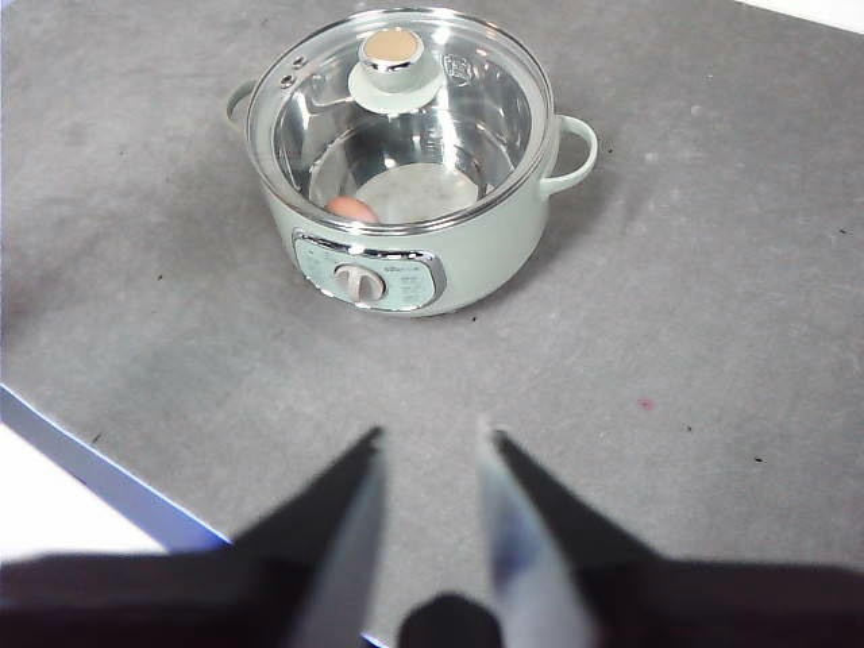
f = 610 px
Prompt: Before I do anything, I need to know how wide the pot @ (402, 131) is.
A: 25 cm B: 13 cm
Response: A

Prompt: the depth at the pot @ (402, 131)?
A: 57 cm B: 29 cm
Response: A

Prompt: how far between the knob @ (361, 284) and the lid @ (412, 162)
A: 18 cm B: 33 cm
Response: A

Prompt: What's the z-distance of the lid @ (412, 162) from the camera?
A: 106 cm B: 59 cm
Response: B

